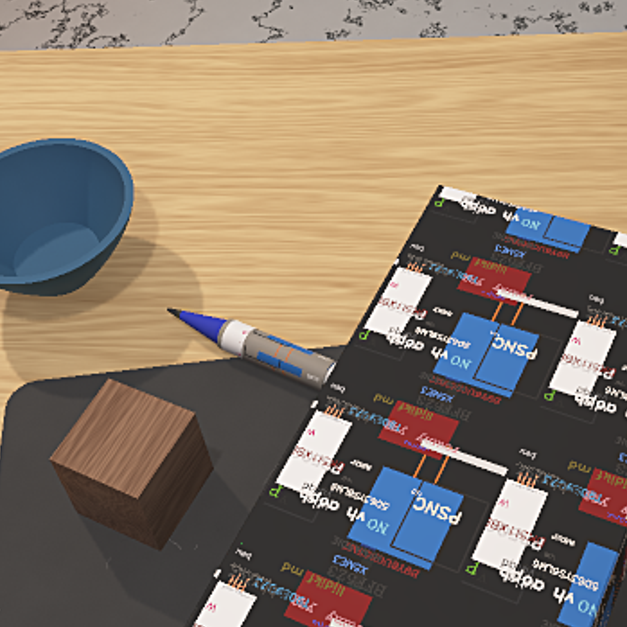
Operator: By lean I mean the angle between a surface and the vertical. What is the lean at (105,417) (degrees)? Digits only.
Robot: 90
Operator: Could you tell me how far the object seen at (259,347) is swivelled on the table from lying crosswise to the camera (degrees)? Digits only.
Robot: 31
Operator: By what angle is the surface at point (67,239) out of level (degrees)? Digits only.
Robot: 0
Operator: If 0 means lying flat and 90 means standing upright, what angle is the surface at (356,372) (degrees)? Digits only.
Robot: 0
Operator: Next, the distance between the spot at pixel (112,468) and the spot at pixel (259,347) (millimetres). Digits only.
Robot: 94
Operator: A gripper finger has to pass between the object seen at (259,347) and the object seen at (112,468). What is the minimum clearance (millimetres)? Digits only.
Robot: 50
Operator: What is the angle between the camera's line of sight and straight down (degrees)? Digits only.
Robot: 39
